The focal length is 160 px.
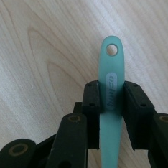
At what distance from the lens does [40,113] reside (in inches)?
5.02

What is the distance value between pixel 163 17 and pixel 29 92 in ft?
0.38

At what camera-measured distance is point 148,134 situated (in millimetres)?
75

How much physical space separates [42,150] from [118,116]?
50mm

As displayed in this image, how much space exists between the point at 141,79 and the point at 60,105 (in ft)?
0.22

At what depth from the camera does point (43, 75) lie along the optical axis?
4.85 inches

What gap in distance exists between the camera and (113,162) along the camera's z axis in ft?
0.34

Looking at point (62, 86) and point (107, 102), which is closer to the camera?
point (107, 102)

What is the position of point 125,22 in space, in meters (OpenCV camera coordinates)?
(0.031, -0.046, 0.113)

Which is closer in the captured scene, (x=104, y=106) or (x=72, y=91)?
(x=104, y=106)

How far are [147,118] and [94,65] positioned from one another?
0.196ft

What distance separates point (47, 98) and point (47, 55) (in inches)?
1.31

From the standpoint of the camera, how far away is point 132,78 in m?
0.12

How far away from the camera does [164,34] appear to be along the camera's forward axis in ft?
0.36

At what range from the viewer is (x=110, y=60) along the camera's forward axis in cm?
9.1

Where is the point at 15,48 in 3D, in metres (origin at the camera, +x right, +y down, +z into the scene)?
(-0.051, -0.027, 0.122)

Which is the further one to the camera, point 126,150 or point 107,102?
point 126,150

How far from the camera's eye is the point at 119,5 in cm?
11.1

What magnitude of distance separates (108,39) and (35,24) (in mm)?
59

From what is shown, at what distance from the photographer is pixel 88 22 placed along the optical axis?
115 mm

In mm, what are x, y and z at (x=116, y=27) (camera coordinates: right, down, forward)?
(24, -42, 114)
